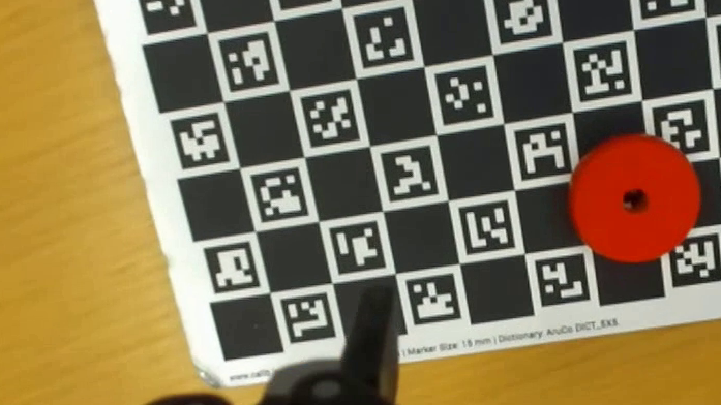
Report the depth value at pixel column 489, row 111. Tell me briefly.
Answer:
Its depth is about 21.7 cm.
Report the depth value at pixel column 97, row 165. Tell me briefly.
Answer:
Its depth is about 25.5 cm.
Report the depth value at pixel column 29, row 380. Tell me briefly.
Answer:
Its depth is about 27.3 cm.
